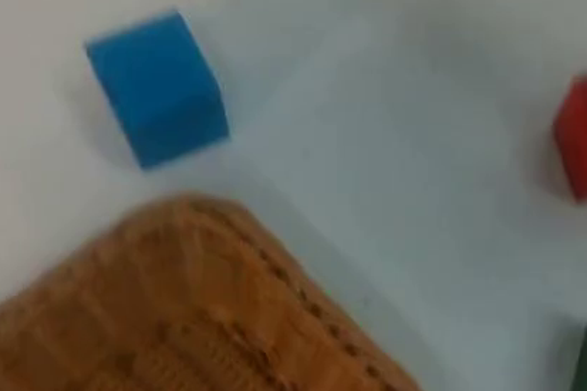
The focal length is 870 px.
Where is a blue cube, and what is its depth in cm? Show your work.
Position in the image: (155, 77)
Opposite edges: (113, 111), (207, 66)
Size in pixels = sqrt((207 - 113)**2 + (111 - 66)**2) = 104 px
True size ~ 4.8 cm
Depth = focal length * true size / size in pixels = 870 * 4.8 / 104 = 40.2 cm
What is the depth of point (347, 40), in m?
0.477
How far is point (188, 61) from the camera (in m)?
0.412
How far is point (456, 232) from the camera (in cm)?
43.9
